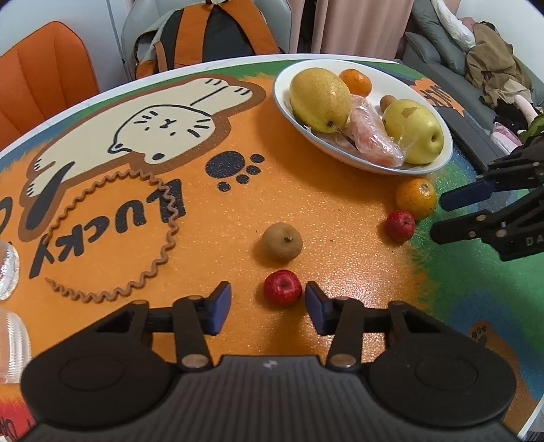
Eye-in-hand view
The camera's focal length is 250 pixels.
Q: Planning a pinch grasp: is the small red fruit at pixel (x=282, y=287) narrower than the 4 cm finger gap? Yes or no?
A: yes
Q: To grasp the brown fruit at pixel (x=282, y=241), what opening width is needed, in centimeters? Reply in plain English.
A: The true width of the brown fruit at pixel (x=282, y=241) is 2.8 cm.
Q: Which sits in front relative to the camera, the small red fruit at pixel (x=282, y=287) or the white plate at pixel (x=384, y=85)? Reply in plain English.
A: In this photo, of the small red fruit at pixel (x=282, y=287) and the white plate at pixel (x=384, y=85), the one closer to the camera is the small red fruit.
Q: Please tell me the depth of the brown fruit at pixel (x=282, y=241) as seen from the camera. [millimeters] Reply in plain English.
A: The depth of the brown fruit at pixel (x=282, y=241) is 166 mm.
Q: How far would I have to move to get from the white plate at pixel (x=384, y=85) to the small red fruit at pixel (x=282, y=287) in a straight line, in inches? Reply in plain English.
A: The white plate at pixel (x=384, y=85) and the small red fruit at pixel (x=282, y=287) sit about 11.8 in from each other.
